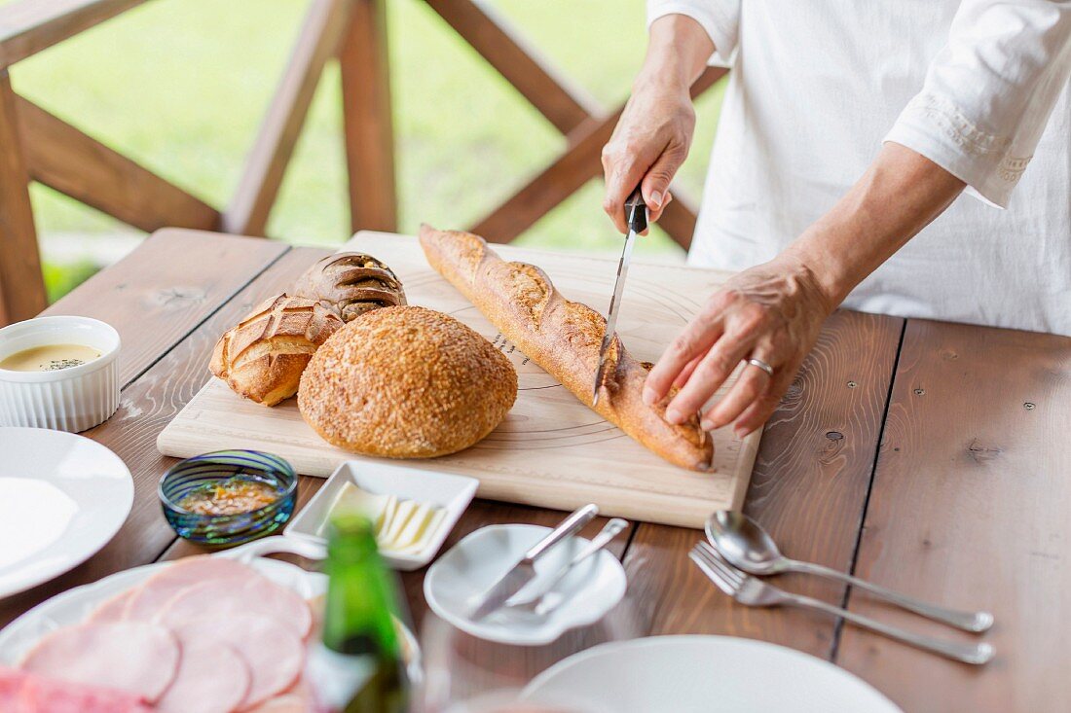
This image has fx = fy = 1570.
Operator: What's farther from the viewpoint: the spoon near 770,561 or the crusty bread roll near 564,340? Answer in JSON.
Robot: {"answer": "crusty bread roll"}
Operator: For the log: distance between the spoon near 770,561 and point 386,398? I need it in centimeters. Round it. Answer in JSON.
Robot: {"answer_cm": 27}
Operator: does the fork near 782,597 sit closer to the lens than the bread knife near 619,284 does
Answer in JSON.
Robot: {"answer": true}
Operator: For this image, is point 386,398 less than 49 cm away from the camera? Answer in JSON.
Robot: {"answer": false}
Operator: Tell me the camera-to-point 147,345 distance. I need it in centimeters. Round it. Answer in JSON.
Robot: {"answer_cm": 121}
